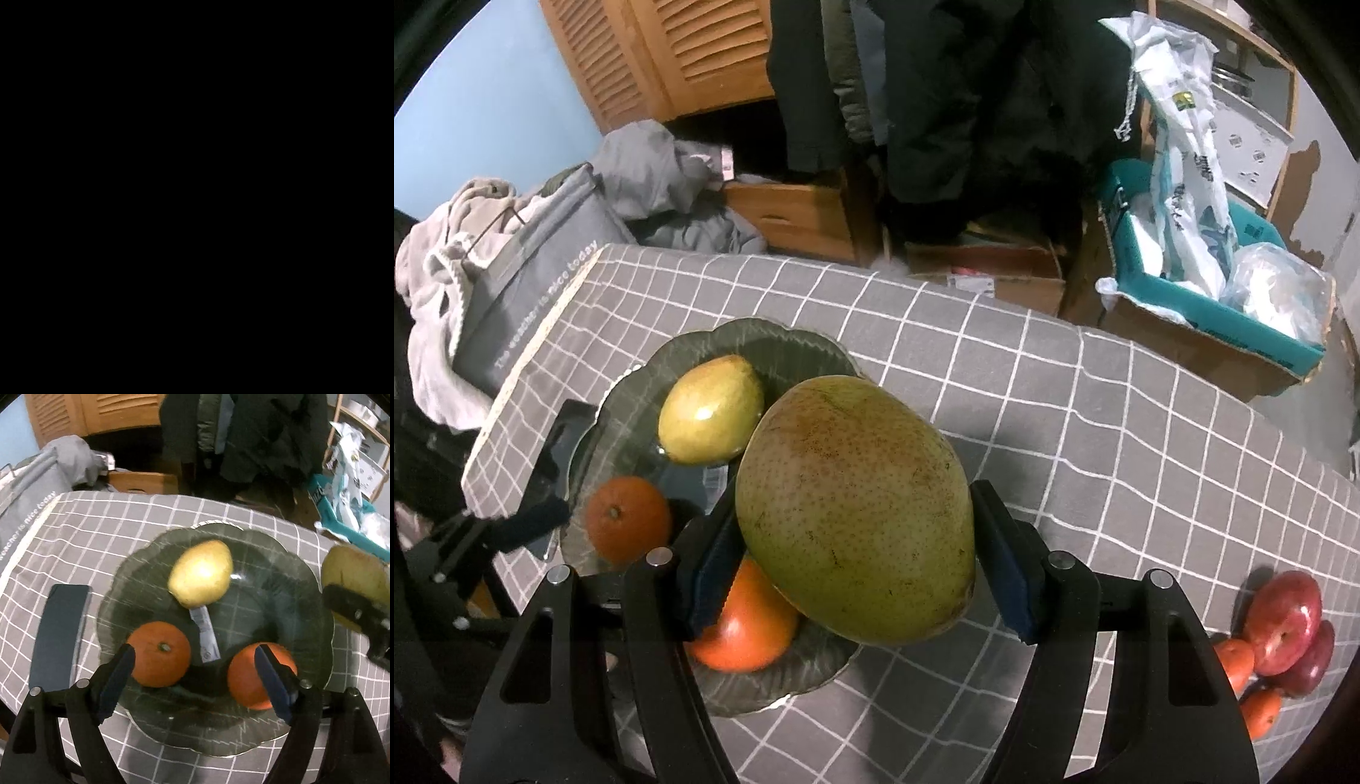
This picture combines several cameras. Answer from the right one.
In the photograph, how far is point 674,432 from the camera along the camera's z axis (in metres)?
0.207

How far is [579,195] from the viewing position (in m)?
0.345

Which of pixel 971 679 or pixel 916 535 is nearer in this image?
pixel 916 535

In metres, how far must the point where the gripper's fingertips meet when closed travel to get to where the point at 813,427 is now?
0.050

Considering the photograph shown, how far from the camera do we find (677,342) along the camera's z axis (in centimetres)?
24.2

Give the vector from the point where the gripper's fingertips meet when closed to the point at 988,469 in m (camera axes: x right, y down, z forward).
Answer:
(0.070, 0.008, 0.068)

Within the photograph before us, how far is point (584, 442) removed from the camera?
219 millimetres

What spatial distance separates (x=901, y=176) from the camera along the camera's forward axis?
399 millimetres

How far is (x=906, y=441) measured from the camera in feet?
0.292

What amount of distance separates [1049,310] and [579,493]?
653 mm

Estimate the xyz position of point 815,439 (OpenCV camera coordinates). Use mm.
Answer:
(-11, 12, 87)

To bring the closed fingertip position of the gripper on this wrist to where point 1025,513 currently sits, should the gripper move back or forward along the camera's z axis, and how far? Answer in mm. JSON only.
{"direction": "forward", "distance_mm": 45}

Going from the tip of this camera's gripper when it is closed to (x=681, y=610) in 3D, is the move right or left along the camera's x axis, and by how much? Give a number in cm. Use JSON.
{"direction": "left", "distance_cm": 3.8}

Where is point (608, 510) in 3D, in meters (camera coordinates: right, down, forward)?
(-0.156, 0.074, 0.182)

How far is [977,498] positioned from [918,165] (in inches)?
16.04

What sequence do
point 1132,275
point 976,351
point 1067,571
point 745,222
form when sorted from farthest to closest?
point 745,222
point 1132,275
point 976,351
point 1067,571

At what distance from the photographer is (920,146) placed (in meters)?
0.354

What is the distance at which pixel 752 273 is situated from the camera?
0.307 metres

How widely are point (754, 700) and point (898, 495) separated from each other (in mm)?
145

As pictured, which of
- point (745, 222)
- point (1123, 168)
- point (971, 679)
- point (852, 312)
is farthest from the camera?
point (745, 222)

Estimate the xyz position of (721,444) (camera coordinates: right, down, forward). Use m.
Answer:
(-0.084, 0.032, 0.212)

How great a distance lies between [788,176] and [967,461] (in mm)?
754

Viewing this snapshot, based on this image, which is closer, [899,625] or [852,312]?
[899,625]

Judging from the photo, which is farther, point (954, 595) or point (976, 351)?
point (976, 351)

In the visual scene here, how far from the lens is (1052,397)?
20.4cm

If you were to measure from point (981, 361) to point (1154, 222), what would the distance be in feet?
1.144

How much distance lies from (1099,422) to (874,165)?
18.39 inches
